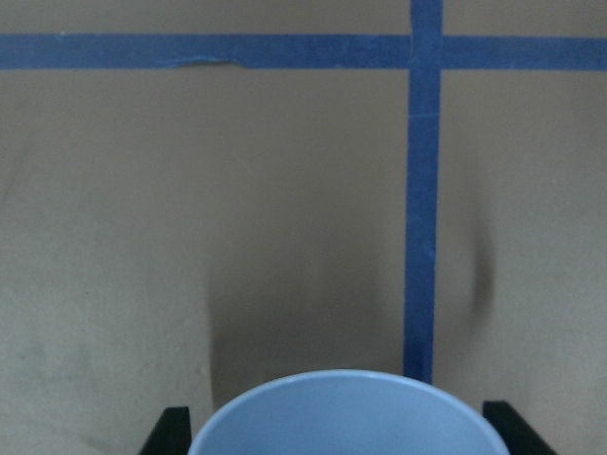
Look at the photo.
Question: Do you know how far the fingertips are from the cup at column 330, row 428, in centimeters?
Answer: 1.3 cm

